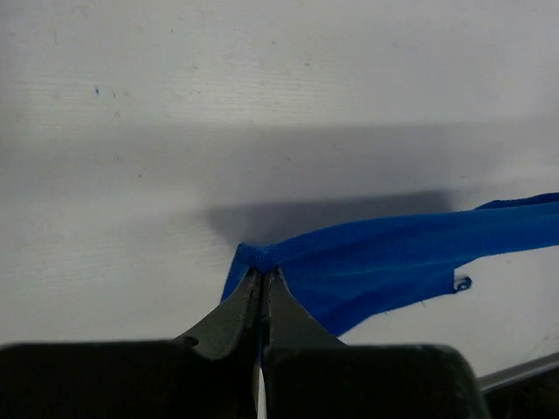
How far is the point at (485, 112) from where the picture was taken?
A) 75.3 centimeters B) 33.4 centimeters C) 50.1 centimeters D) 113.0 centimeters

B)

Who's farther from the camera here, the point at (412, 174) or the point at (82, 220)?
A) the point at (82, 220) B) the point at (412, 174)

B)

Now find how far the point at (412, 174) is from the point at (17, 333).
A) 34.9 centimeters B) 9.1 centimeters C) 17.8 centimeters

A)

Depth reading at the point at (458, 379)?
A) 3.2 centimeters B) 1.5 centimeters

A)

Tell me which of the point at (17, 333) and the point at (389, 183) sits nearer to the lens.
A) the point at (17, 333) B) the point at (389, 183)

A)

